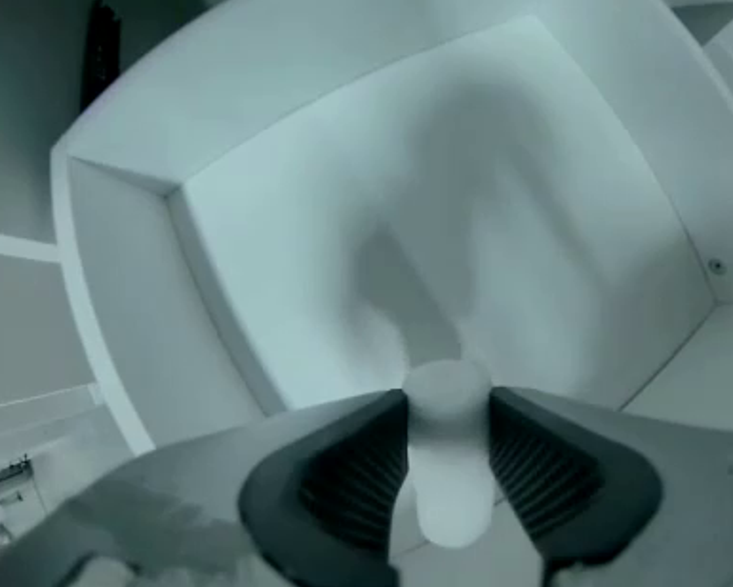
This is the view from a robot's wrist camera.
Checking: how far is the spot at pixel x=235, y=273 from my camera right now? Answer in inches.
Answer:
The camera is 6.8 in from the spot at pixel x=235, y=273.
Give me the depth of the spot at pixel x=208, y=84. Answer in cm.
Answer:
About 12.6 cm.
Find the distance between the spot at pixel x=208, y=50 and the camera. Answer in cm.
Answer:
Its depth is about 10.9 cm.
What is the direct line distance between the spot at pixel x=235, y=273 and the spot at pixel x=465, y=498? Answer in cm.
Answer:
~17.0 cm
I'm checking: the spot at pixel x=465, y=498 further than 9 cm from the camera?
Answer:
yes
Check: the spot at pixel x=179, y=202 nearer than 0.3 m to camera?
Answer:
yes
